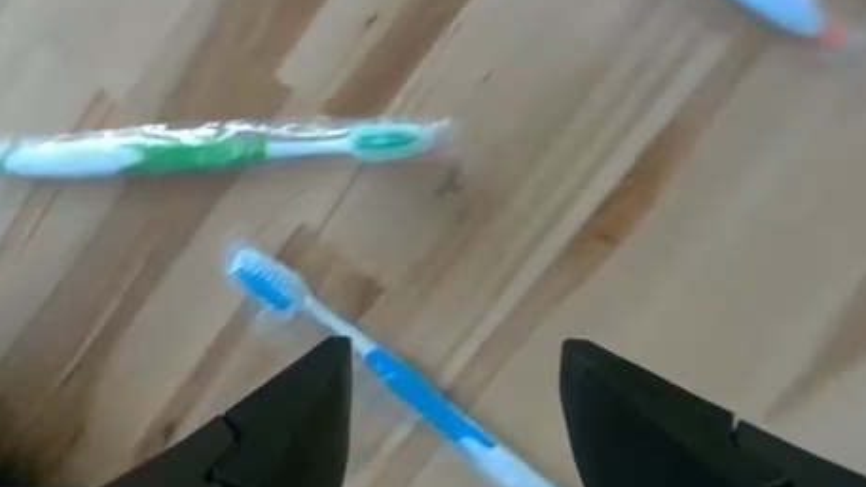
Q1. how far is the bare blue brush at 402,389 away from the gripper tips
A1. 14.0 cm

